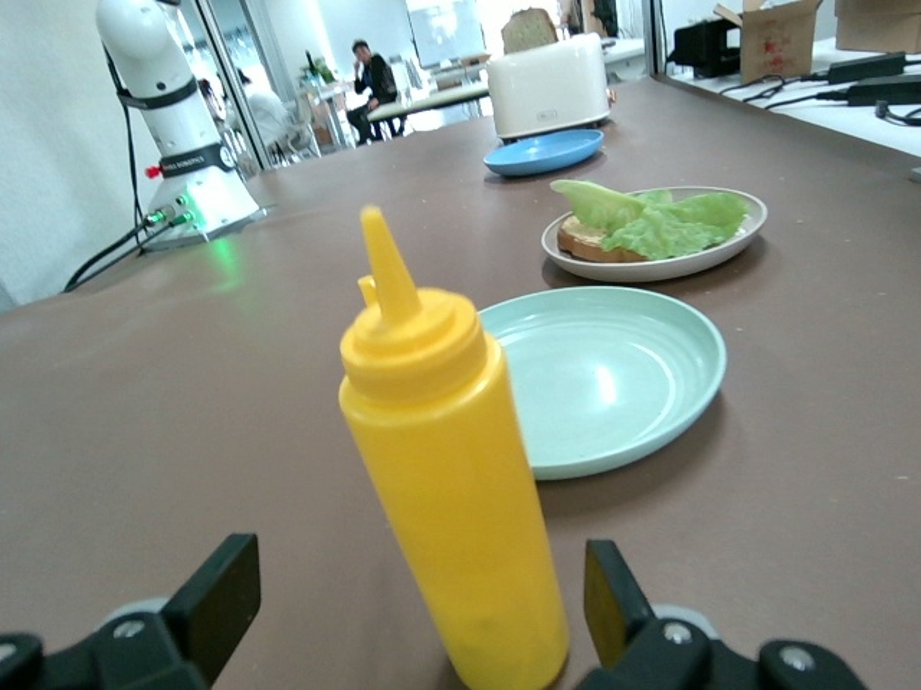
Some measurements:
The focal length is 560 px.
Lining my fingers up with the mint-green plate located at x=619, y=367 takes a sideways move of 11 cm to the right.
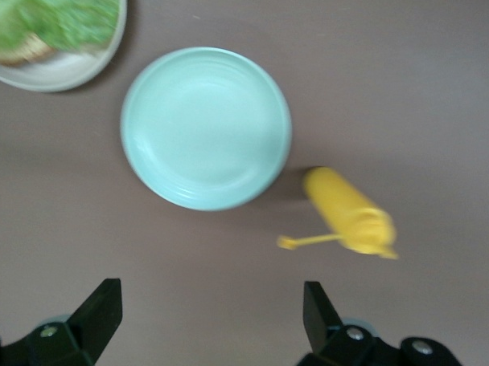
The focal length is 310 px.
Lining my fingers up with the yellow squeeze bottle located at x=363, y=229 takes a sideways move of 13 cm to the right.
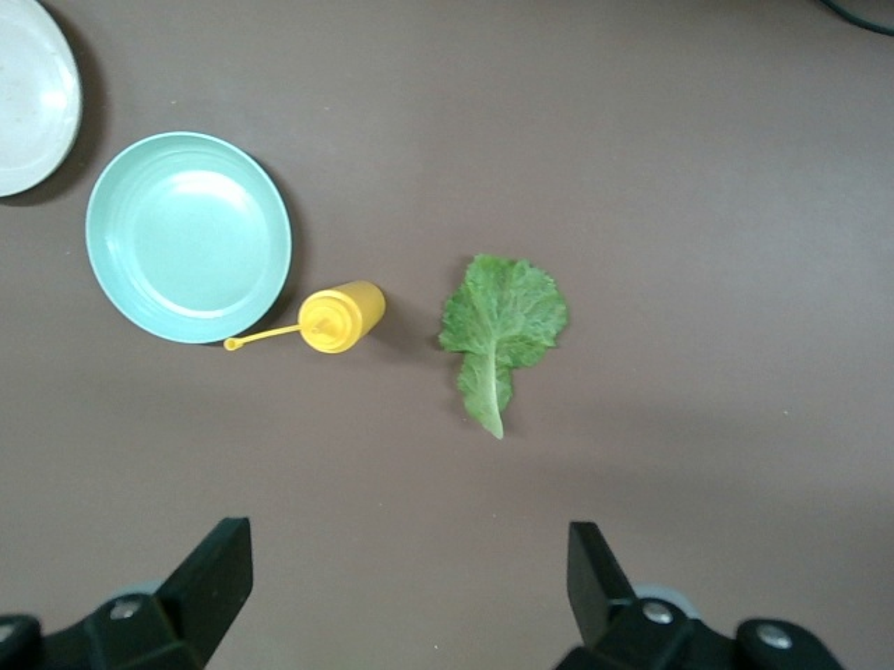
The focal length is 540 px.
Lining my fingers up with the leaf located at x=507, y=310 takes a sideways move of 7 cm to the right.
